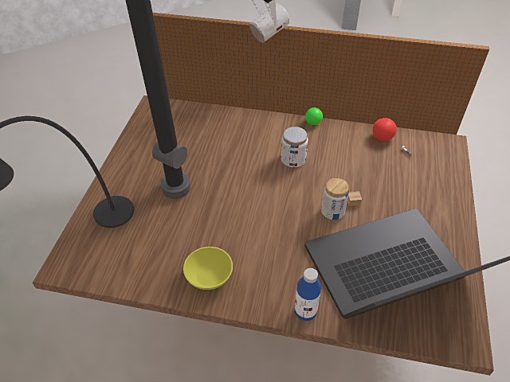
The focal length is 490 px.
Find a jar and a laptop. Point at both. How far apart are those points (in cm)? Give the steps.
Jar: pixel (335, 198), depth ≈ 130.9 cm
Laptop: pixel (385, 262), depth ≈ 126.5 cm
Gap in the image plane ≈ 20.3 cm
Depth gap = 130.9 - 126.5 = 4.4 cm
Distance = √(gap in the image plane² + depth gap²) = √(20.3² + 4.4²) = 20.8 cm
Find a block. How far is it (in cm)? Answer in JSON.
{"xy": [354, 198], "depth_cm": 139.6}
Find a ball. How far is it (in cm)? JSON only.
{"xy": [314, 116], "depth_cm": 161.0}
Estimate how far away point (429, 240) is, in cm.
131.1
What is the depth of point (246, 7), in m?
3.452
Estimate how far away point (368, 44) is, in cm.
160.5
